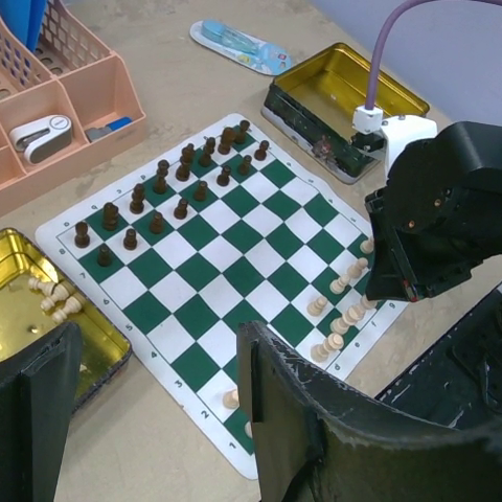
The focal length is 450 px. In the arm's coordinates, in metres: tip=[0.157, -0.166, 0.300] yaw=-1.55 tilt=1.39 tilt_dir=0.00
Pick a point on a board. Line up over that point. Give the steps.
Board: pixel (242, 261)
Where the gripper would land: (131, 456)
Gap right in the image ≈ 0.110 m
Gap up in the image ≈ 0.205 m
Image right, in the arm's axes = (cos(yaw), sin(yaw)) = (cos(-1.55), sin(-1.55)) = (0.021, -1.000)
Image up, in the arm's axes = (-sin(yaw), cos(yaw)) = (1.000, 0.021)
Move = gap right × image right + gap up × image up = 0.110 × (0.021, -1.000) + 0.205 × (1.000, 0.021) = (0.207, -0.106) m
Goal = tip + move = (0.157, -0.166) + (0.207, -0.106) = (0.364, -0.272) m
Length of the move = √(0.207² + (-0.106)²) = 0.233 m
Lined up already (within 0.02 m)? 0.233 ≥ 0.02, so no
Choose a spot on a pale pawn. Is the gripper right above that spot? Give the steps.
Pale pawn: pixel (316, 307)
Where the gripper would land: (131, 456)
Gap right in the image ≈ 0.188 m
Gap up in the image ≈ 0.152 m
Image right, in the arm's axes = (cos(yaw), sin(yaw)) = (cos(-1.55), sin(-1.55)) = (0.021, -1.000)
Image up, in the arm's axes = (-sin(yaw), cos(yaw)) = (1.000, 0.021)
Move = gap right × image right + gap up × image up = 0.188 × (0.021, -1.000) + 0.152 × (1.000, 0.021) = (0.156, -0.185) m
Goal = tip + move = (0.157, -0.166) + (0.156, -0.185) = (0.313, -0.351) m
Length of the move = √(0.156² + (-0.185)²) = 0.242 m
Lined up (within 0.02 m)? 0.242 ≥ 0.02, so no
